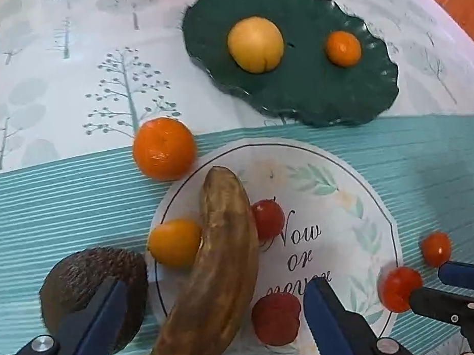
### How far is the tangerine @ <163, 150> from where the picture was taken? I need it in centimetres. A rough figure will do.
About 21 centimetres.

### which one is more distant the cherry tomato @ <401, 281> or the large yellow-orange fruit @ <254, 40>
The large yellow-orange fruit is further away.

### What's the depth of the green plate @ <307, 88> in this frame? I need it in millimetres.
Depth: 281 millimetres.

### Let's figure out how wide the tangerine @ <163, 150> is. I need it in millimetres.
Best guess: 45 millimetres.

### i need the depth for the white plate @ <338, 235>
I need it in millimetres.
The white plate @ <338, 235> sits about 230 millimetres away.

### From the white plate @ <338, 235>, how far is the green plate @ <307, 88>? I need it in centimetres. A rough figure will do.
About 15 centimetres, straight-line.

